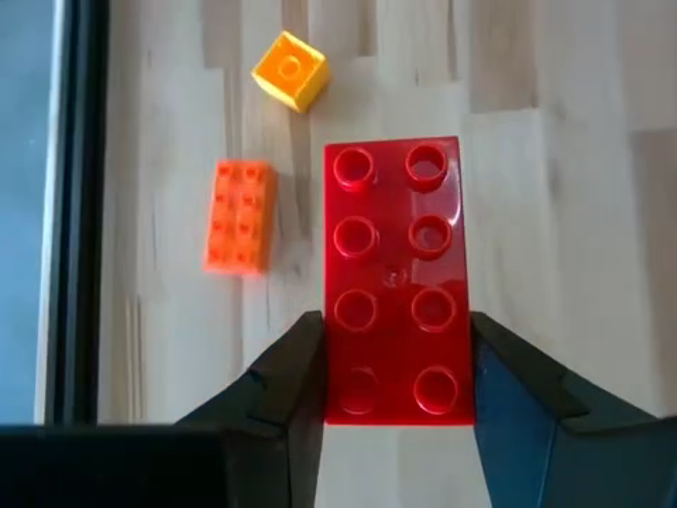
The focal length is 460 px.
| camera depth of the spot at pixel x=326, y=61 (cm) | 28.3 |
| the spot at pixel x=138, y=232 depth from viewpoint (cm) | 29.4 |
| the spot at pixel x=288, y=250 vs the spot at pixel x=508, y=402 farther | spot at pixel x=288, y=250 |
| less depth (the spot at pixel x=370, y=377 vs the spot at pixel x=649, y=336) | spot at pixel x=370, y=377 |
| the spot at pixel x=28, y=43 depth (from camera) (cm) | 146.3 |
